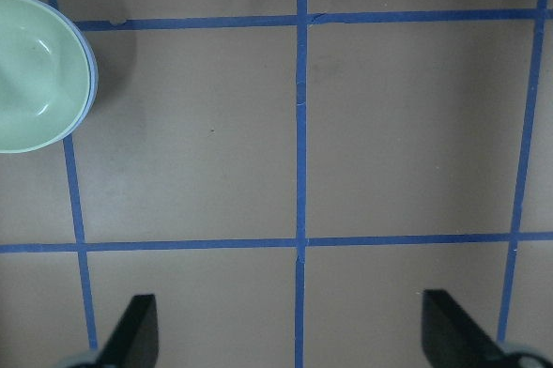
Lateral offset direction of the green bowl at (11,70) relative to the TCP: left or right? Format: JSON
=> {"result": "left"}
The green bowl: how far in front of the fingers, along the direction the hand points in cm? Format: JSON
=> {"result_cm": 27.7}
